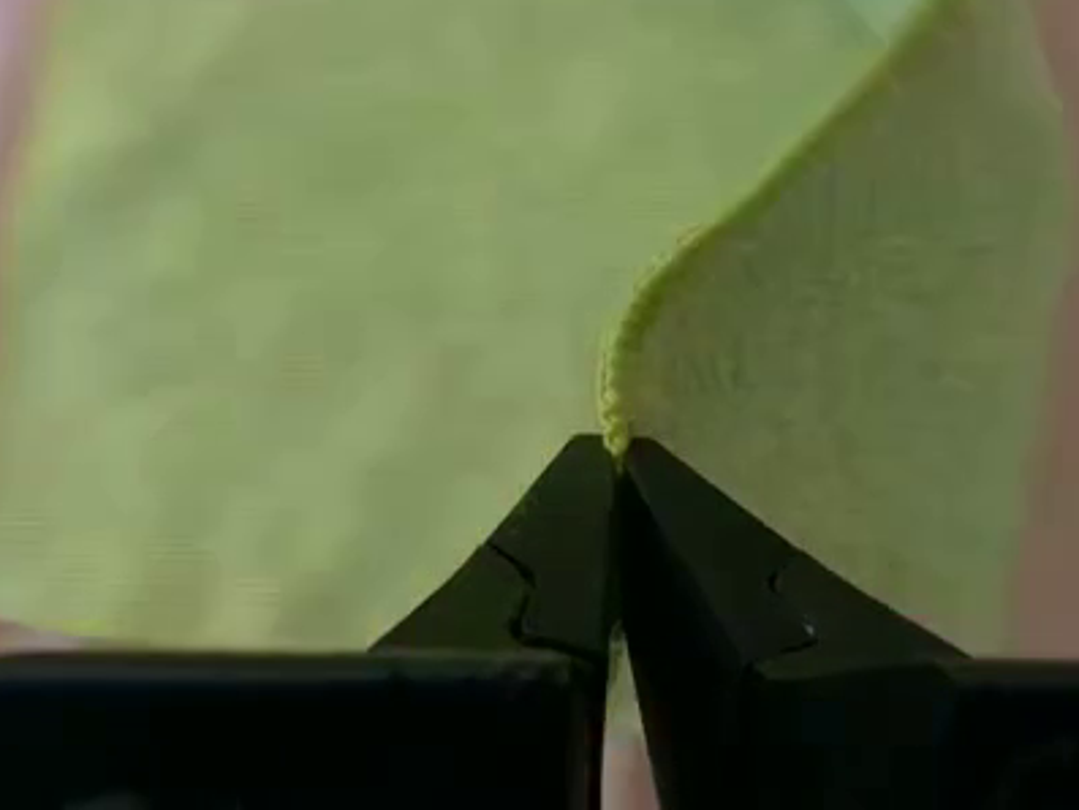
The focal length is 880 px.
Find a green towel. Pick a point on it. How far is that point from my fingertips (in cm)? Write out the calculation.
Where the fingertips would meet: at (629, 485), depth ≈ 11.0 cm
Green towel: at (452, 58), depth ≈ 18.3 cm
Forward = object depth - fingertip depth = 18.3 - 11.0 = 7.3 cm
Right of the fingertips ≈ -3.0 cm
Down from the fingertips ≈ -7.6 cm
Straight-line distance = √(forward² + right² + down²) = √(7.3² + (-3.0)² + (-7.6)²) = 11.0 cm
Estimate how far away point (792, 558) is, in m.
0.073
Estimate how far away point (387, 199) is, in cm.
17.9
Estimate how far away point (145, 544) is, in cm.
17.2
